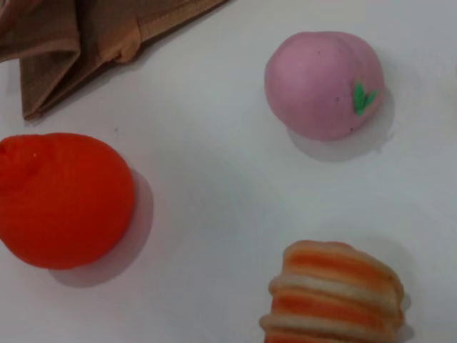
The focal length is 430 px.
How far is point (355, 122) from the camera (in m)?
0.222
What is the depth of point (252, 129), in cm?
26.8
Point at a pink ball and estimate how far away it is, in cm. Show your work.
Location: (321, 81)
Edges: (264, 86), (384, 86)
Span in the image = 384 - 264 = 120 px
True span ≈ 6.1 cm
Distance from the camera = focal length · true span / span in the image = 430 · 6.1 / 120 = 21.9 cm
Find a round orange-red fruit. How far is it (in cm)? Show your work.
Location: (61, 199)
Edges: (67, 133), (67, 269)
Span in the image = 269 - 133 = 136 px
True span ≈ 7.7 cm
Distance from the camera = focal length · true span / span in the image = 430 · 7.7 / 136 = 24.3 cm
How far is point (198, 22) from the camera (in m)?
0.309
